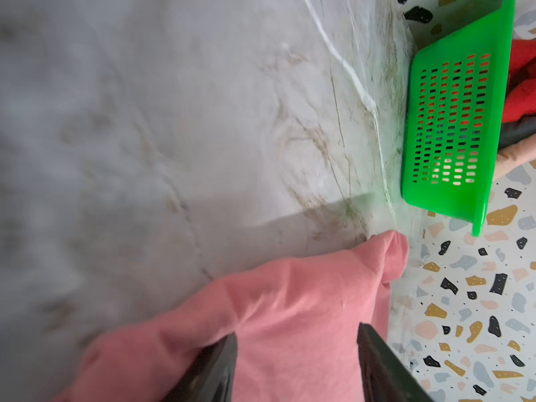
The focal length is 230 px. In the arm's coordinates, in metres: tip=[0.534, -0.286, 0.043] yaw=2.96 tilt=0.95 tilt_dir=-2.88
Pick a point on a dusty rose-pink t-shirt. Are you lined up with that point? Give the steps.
Dusty rose-pink t-shirt: pixel (292, 295)
Spot straight below the gripper: (264, 325)
Offset right in the picture ≈ 0.016 m
Offset up in the picture ≈ 0.009 m
Picture right, in the arm's axes = (cos(yaw), sin(yaw)) = (cos(2.96), sin(2.96)) = (-0.984, 0.181)
Picture up, in the arm's axes = (-sin(yaw), cos(yaw)) = (-0.181, -0.984)
Move = offset right · picture right + offset up · picture up = 0.016 · (-0.984, 0.181) + 0.009 · (-0.181, -0.984) = (-0.017, -0.006) m
New position = tip + move = (0.534, -0.286) + (-0.017, -0.006) = (0.517, -0.292) m
Distance to move = √((-0.017)² + (-0.006)²) = 0.018 m
Lined up (within 0.02 m)? 0.018 < 0.02, so yes
